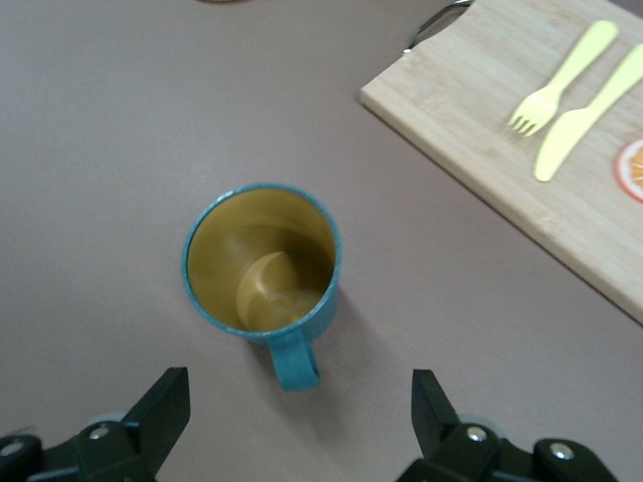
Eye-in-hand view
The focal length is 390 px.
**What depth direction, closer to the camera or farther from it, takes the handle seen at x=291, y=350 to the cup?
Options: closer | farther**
farther

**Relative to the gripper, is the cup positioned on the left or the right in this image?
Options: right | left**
left

